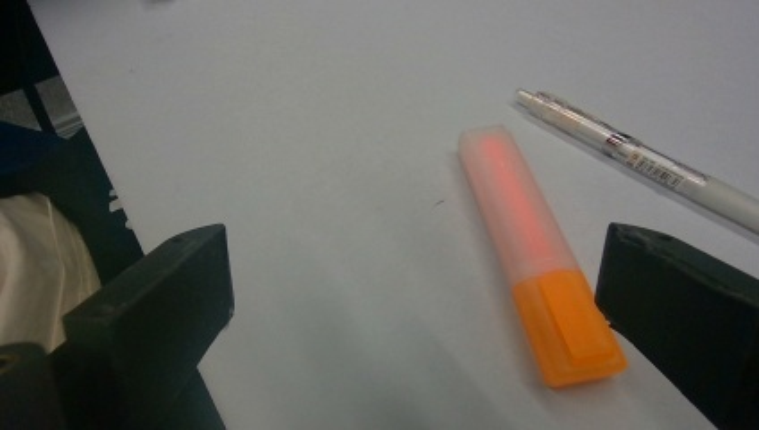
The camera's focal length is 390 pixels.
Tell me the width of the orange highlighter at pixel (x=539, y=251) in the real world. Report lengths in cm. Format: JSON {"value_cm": 2.6}
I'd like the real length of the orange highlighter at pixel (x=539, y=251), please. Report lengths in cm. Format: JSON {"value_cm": 11.5}
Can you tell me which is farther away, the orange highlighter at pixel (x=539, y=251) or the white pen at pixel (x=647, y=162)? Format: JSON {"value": "white pen"}
